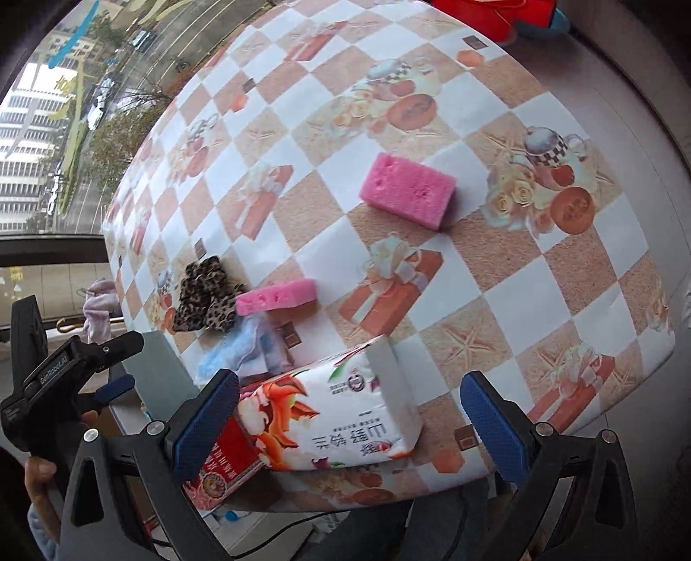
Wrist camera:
Give me the range from the camera to the glossy tissue pack at <337, 423>.
7.4 inches
Give me the range from the camera to the spot at <159, 119>.
13.3 inches
Give me the range from the camera to the spot at <322, 112>.
9.5 inches
Give me the range from the camera to the spot at <288, 287>.
8.7 inches
Give me the range from the camera to the spot at <267, 280>.
11.0 inches
